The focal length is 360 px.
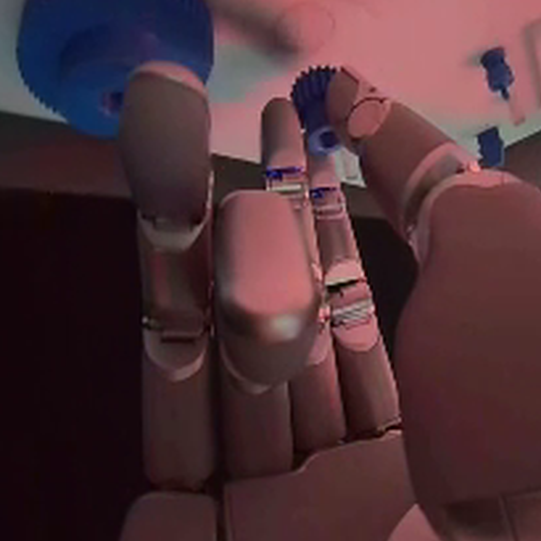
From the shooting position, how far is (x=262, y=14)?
4.27 inches

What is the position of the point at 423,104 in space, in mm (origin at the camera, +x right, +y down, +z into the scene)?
(83, -76, 177)

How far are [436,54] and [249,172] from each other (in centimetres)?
13.2

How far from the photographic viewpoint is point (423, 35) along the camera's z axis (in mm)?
123

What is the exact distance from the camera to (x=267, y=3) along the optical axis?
4.10 inches

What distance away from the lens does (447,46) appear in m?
0.130

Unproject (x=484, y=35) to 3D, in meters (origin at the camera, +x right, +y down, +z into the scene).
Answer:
(0.091, -0.086, 0.123)

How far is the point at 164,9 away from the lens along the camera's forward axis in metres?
0.087

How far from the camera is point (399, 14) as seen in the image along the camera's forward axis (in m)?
0.112

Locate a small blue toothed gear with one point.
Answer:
(320, 98)

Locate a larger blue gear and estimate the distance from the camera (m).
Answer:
[106, 32], 0.085 m

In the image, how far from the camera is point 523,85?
16.4 cm

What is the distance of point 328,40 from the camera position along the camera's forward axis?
0.407 ft

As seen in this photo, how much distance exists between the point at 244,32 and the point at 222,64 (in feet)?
0.054
